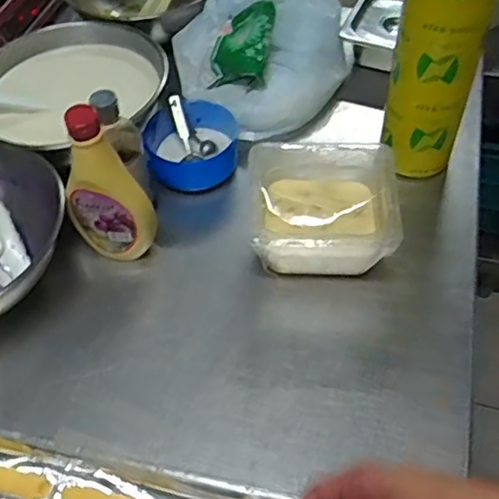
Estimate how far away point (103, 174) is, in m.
0.691
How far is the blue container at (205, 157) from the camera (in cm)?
86.8
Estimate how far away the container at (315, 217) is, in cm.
76.0
